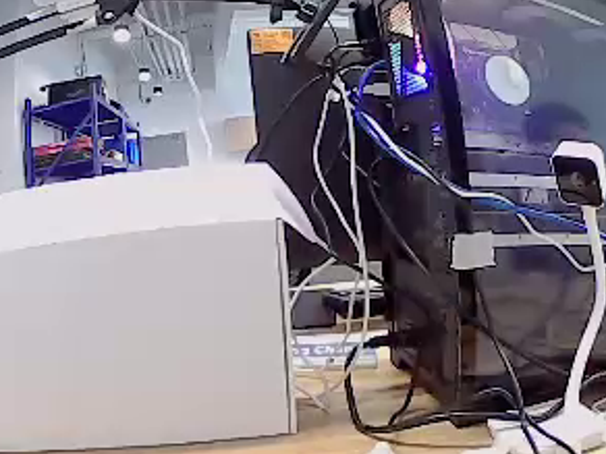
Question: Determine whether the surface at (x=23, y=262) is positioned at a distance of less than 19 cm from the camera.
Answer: no

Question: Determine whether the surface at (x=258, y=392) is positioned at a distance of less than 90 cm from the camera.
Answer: yes

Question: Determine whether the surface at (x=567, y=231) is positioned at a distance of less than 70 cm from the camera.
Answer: yes

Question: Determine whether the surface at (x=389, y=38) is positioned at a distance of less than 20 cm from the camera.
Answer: no

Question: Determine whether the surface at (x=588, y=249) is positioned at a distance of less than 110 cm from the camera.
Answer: yes

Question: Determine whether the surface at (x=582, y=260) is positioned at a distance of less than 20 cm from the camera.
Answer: no

